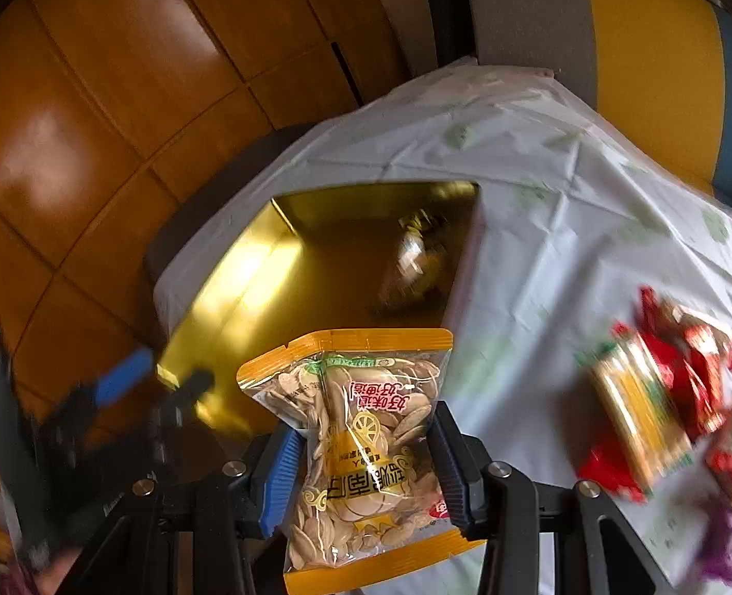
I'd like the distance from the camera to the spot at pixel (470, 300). ~0.247 meters.
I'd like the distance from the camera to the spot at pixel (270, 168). ~0.594 meters.
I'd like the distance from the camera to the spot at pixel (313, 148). ~0.565 meters.
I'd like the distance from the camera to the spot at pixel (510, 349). ~0.213 meters.
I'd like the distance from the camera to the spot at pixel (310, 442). ~0.096 meters.
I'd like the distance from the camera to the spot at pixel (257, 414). ~0.259 meters.
